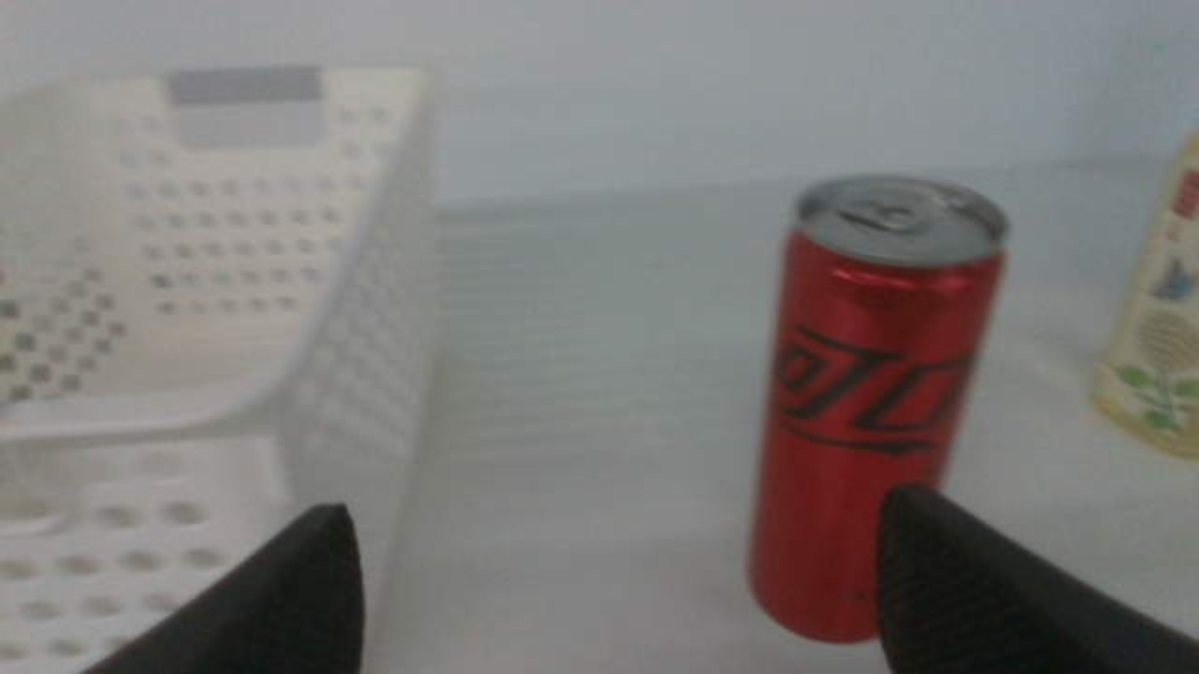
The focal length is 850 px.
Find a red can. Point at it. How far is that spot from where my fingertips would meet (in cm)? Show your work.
Where the fingertips would meet: at (627, 556), depth ≈ 11.9 cm
Red can: at (875, 405), depth ≈ 22.7 cm
Ahead = object depth - fingertip depth = 22.7 - 11.9 = 10.8 cm
Right of the fingertips ≈ 7.0 cm
Down from the fingertips ≈ -1.2 cm
Total distance = sqrt(ahead^2 + right^2 + down^2) = sqrt(10.8^2 + 7.0^2 + (-1.2)^2) = 12.9 cm
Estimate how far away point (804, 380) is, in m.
0.234
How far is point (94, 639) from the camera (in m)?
0.213
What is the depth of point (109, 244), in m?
0.427
